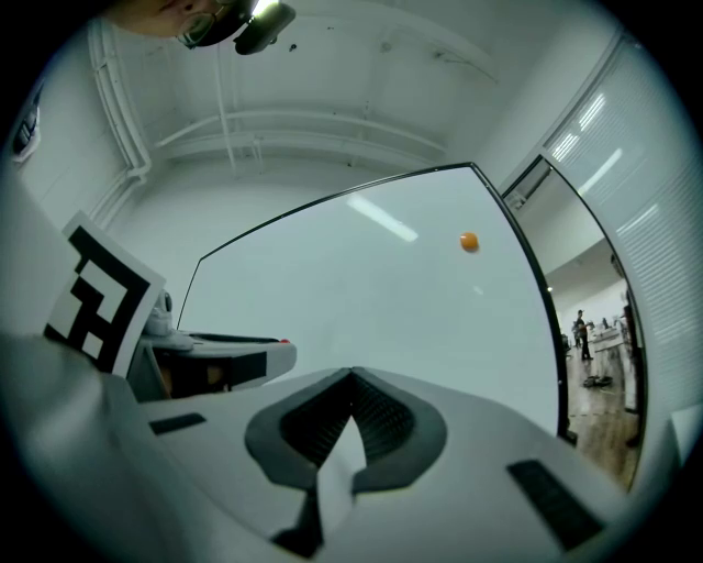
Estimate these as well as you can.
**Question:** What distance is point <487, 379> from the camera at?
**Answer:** 162 millimeters from the camera.

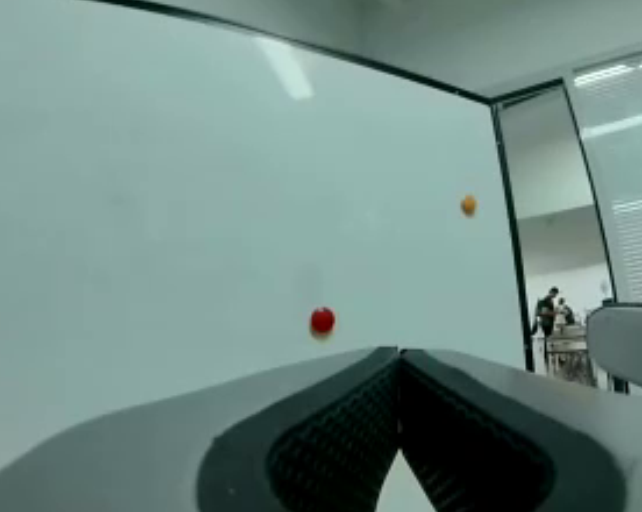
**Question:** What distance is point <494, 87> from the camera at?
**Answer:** 1592 millimeters from the camera.

